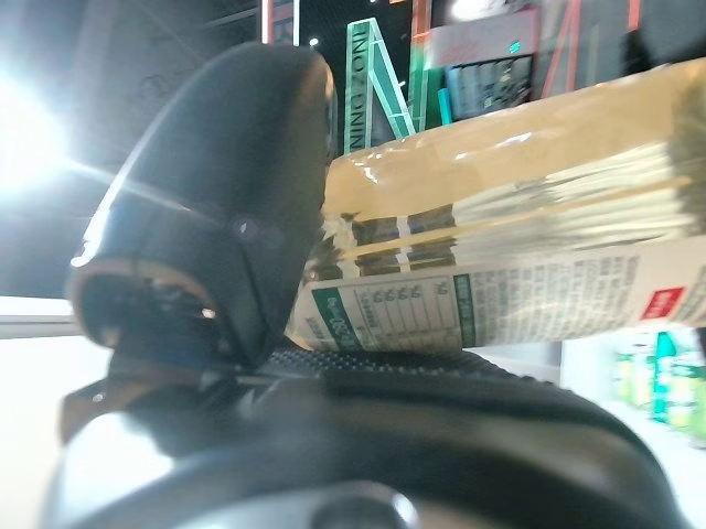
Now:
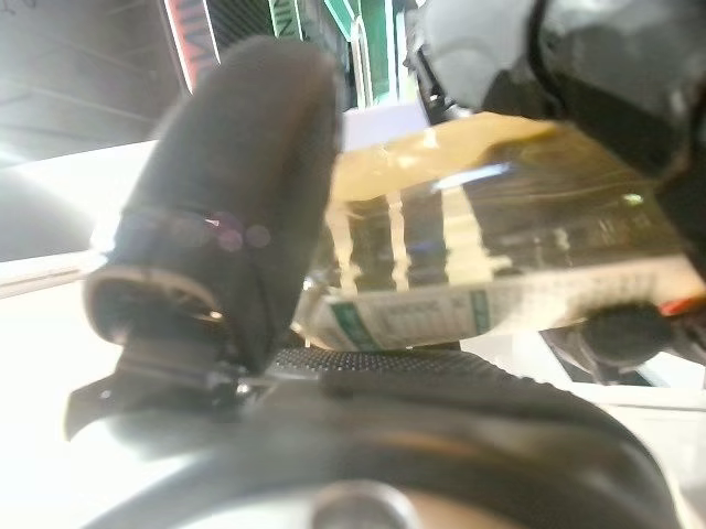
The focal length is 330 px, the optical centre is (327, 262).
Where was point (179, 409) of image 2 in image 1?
moved
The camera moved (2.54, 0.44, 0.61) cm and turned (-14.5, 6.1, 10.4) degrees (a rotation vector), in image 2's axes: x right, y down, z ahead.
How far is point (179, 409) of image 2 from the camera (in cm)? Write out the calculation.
In image 1: it moved, so can't triangulate
Depth by eye ≈ 5.1 cm
